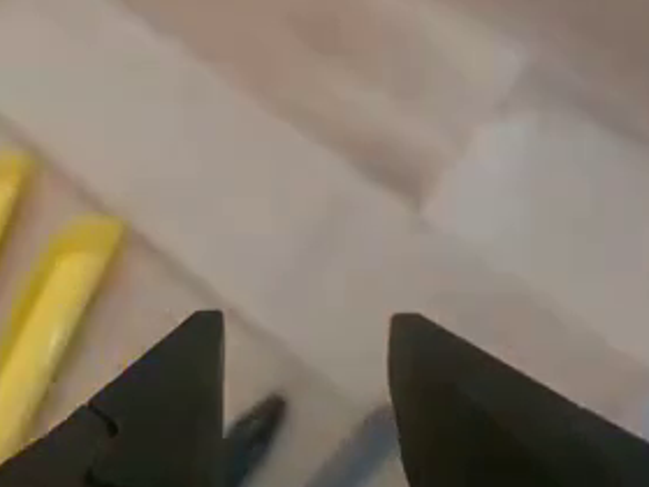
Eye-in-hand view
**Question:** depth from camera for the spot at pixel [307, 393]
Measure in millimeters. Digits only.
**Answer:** 175

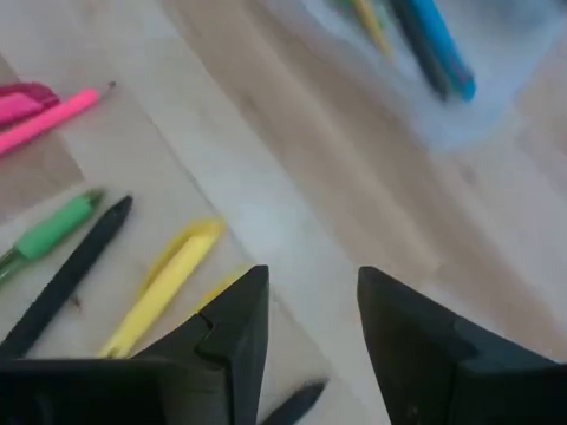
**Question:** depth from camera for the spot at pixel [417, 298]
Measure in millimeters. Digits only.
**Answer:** 84

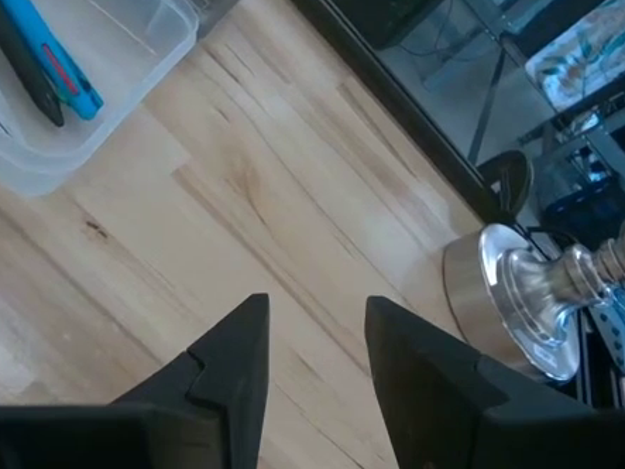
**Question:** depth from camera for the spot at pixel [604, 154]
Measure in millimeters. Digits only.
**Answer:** 2938

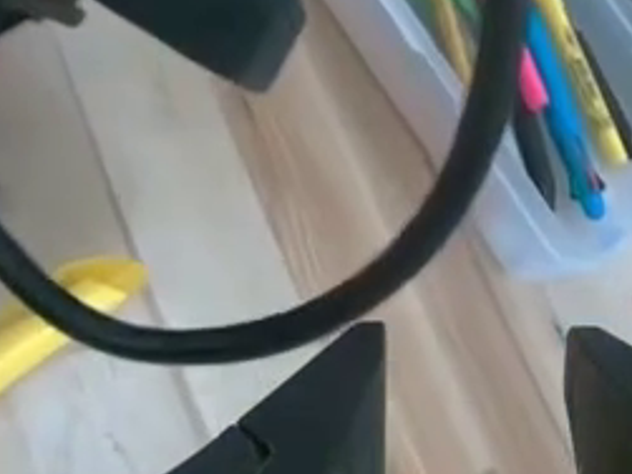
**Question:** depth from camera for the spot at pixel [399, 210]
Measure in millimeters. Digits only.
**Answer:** 289

